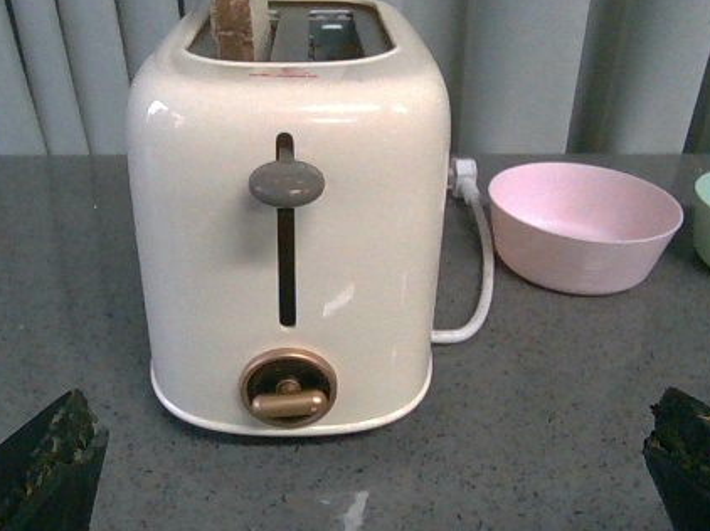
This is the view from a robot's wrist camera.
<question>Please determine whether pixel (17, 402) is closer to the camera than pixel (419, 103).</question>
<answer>No</answer>
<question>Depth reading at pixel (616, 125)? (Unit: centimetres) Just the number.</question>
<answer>64.9</answer>
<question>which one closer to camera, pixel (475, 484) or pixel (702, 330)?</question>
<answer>pixel (475, 484)</answer>
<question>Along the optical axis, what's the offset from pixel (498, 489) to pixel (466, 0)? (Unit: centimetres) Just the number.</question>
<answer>30.3</answer>
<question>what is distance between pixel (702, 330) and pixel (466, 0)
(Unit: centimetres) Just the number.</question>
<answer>34.5</answer>
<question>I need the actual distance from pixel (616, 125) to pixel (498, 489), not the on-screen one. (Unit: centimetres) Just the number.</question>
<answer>46.4</answer>
